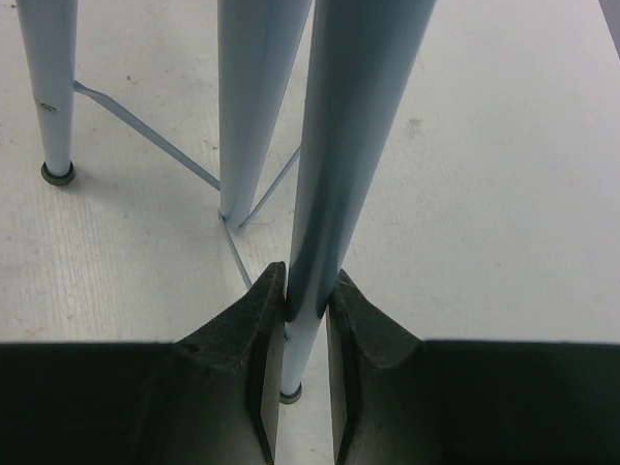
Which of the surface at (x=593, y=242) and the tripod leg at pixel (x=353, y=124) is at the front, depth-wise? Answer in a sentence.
Looking at the surface at (x=593, y=242) and the tripod leg at pixel (x=353, y=124), what sits nearer the lens is the tripod leg at pixel (x=353, y=124).
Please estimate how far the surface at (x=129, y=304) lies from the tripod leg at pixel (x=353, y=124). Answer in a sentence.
distance from the surface at (x=129, y=304) to the tripod leg at pixel (x=353, y=124) is roughly 0.266 m
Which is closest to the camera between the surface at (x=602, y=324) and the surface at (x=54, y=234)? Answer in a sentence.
Of the surface at (x=602, y=324) and the surface at (x=54, y=234), the shallower in depth is the surface at (x=54, y=234).
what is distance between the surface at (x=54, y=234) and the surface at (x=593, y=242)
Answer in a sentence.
The distance separating the surface at (x=54, y=234) and the surface at (x=593, y=242) is roughly 0.450 m.
